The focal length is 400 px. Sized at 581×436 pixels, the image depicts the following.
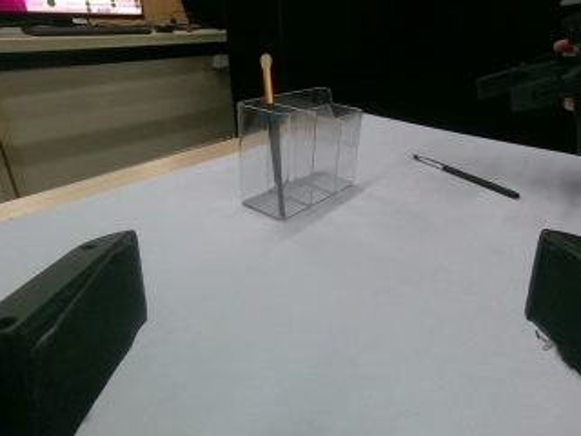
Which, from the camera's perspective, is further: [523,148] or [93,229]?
[523,148]

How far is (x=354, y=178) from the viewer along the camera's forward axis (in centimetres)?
46.9

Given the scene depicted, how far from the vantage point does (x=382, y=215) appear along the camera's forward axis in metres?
0.389

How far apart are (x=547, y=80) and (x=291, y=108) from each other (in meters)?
0.240

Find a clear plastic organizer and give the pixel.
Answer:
(296,151)

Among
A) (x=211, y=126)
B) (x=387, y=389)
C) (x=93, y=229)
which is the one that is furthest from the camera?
(x=211, y=126)

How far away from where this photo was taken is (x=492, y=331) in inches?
9.83

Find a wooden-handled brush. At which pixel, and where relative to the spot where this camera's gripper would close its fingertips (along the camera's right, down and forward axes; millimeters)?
[267, 89], offset (-33, -130, 263)

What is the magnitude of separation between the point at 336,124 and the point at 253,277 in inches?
6.98

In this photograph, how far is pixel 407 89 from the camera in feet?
4.313

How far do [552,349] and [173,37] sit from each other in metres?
1.695

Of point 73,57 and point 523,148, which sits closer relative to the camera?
point 523,148

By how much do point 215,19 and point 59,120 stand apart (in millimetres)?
1040

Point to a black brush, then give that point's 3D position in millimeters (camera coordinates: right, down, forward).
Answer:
(467, 177), at (215, -50, 474)

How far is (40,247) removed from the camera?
321mm

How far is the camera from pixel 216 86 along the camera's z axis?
6.291 ft

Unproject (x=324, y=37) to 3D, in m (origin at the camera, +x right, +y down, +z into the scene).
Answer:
(0.126, -0.674, 1.464)

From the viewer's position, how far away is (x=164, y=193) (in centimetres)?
42.1

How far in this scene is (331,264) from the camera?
311 millimetres

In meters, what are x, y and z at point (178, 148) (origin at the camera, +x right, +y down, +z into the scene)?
(-0.522, -0.327, 1.852)
